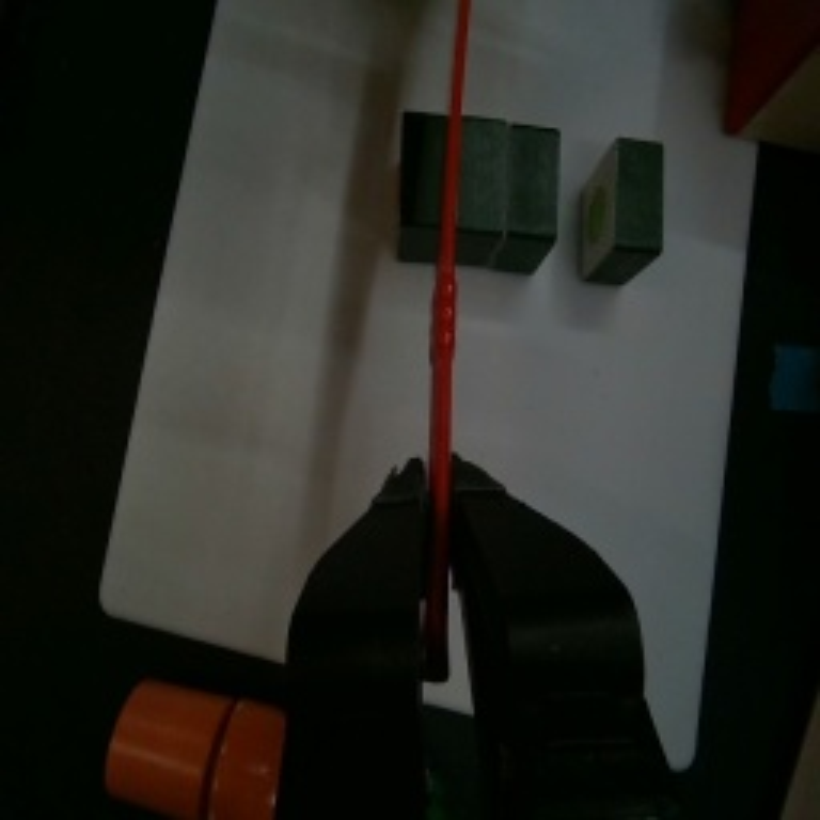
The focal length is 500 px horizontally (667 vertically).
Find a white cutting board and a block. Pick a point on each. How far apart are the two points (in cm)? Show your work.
White cutting board: pixel (286, 373), depth ≈ 24.4 cm
Block: pixel (623, 203), depth ≈ 21.9 cm
Difference across the image ≈ 16.3 cm
Depth difference = 24.4 − 21.9 = 2.5 cm
Distance = √(difference across the image² + depth difference²) = √(16.3² + 2.5²) = 16.5 cm
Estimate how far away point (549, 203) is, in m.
0.211
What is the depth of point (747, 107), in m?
0.252
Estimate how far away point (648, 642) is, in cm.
24.0
